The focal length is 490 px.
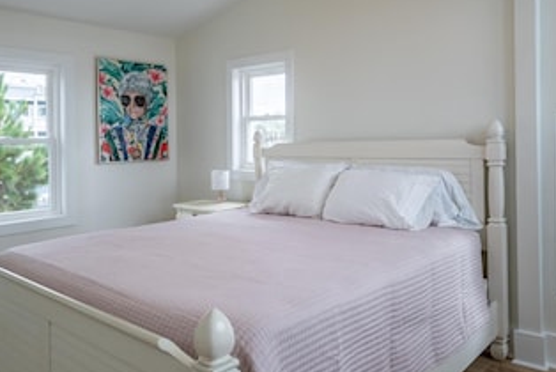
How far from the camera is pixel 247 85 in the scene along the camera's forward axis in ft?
14.2

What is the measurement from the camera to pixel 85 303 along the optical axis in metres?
1.77

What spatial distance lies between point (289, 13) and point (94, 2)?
4.97 feet

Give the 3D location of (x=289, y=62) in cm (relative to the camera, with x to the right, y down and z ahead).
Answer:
(11, -101, 383)

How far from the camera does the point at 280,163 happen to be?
3.78 metres

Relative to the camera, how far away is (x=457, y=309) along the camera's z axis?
7.40ft

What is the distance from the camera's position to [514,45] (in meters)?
2.60

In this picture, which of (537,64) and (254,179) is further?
(254,179)

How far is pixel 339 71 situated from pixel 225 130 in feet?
4.48

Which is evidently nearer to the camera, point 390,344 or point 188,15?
point 390,344

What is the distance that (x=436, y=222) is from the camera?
2.68m

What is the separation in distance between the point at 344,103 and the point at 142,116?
2.07 m

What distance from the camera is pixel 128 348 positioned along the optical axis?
4.80 feet

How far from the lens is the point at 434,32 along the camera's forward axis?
2.95 metres

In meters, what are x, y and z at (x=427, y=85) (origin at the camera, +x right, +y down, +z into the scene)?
(0.98, -0.66, 3.02)

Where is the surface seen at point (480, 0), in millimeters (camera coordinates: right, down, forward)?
(1220, -1113, 2728)

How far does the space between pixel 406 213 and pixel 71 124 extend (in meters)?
2.92

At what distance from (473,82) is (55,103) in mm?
3266

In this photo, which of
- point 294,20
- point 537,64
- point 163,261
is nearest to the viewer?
point 163,261

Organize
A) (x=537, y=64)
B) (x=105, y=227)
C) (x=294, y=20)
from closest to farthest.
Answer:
(x=537, y=64) → (x=294, y=20) → (x=105, y=227)

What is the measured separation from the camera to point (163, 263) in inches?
80.6

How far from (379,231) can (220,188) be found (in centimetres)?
202

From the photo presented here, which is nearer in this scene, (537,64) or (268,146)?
(537,64)
